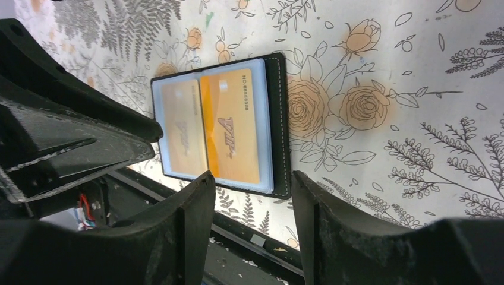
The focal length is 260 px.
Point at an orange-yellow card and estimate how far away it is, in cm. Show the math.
Location: (226, 87)
Endpoints: (225, 73), (235, 179)
Apparent size = √((235 - 225)² + (179 - 73)²) = 106 px
Physical size ≈ 8.4 cm
Distance from the camera = focal length · physical size / apparent size = 260 · 8.4 / 106 = 20.6 cm
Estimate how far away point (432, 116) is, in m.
0.13
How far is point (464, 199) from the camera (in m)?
0.13
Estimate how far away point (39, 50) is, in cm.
17.4
